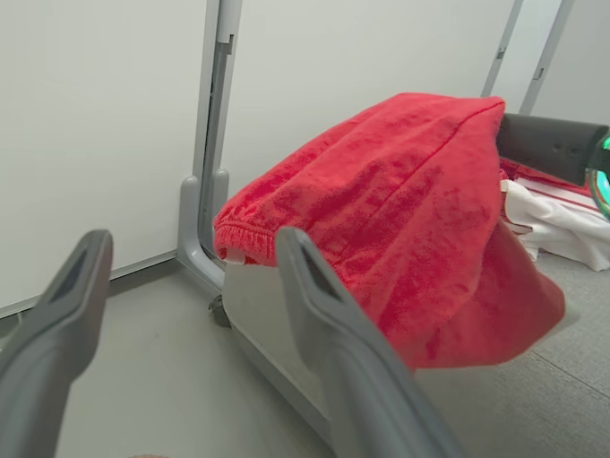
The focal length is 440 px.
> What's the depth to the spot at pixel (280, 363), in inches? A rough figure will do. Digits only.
24
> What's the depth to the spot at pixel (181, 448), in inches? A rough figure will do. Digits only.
24
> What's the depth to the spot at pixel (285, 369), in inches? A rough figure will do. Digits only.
24
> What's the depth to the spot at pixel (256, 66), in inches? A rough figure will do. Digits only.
32
